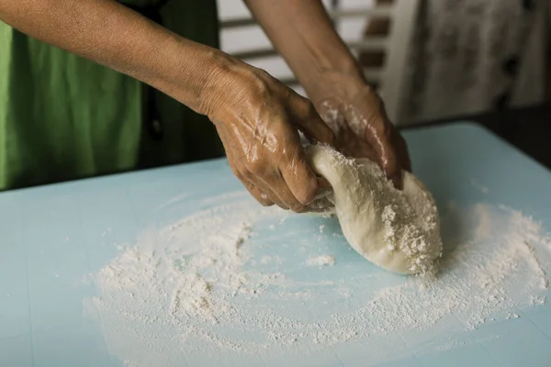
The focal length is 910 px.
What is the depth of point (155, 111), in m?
0.993
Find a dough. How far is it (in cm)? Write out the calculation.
Position in the image: (381, 212)
Opposite edges: (310, 145), (433, 263)
Span in pixels = sqrt((433 - 310)**2 + (263 - 145)**2) = 170 px
Real span ~ 16.0 cm
Depth = focal length * real span / span in pixels = 910 * 16.0 / 170 = 85.6 cm
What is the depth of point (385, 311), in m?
0.820
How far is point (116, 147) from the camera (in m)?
0.998
